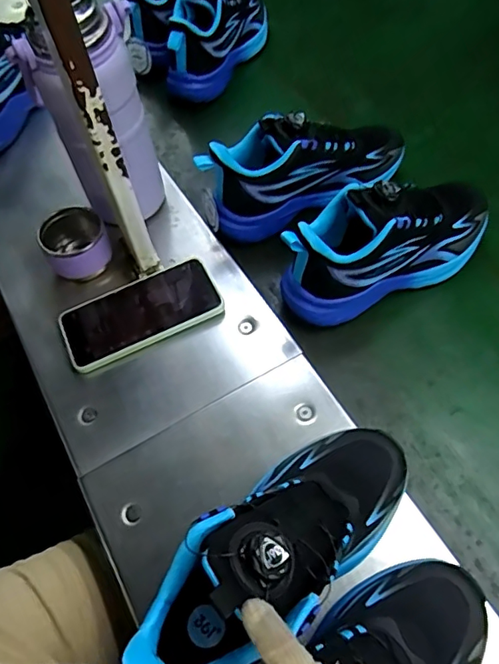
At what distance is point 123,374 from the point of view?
506 millimetres

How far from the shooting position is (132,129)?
512mm

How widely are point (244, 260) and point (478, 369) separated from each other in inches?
11.36

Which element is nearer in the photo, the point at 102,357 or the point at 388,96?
the point at 102,357

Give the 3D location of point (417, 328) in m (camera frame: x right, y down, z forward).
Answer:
(0.173, -0.003, 0.533)

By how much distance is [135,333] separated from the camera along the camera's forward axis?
513 millimetres

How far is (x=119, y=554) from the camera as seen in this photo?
0.412 m

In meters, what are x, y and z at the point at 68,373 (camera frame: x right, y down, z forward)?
(-0.180, 0.041, 0.505)

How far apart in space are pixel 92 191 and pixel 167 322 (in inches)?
7.05

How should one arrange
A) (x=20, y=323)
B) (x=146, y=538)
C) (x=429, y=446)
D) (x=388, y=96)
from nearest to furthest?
(x=146, y=538)
(x=429, y=446)
(x=20, y=323)
(x=388, y=96)

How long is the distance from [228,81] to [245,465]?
0.586 m

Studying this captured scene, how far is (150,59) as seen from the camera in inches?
30.59

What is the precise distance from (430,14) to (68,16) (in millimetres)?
725

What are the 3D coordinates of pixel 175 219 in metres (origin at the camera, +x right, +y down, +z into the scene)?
(-0.087, -0.132, 0.605)

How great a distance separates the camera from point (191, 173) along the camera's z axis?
0.695m

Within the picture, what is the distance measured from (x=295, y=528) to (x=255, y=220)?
0.355m

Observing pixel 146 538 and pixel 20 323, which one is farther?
pixel 20 323

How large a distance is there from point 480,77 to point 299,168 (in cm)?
40.8

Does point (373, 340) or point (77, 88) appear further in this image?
point (373, 340)

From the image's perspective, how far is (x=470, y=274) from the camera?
556mm

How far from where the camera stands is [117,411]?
48.6 cm

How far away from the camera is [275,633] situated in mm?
257

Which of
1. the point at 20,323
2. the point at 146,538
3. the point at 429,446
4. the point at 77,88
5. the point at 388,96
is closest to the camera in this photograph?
the point at 77,88
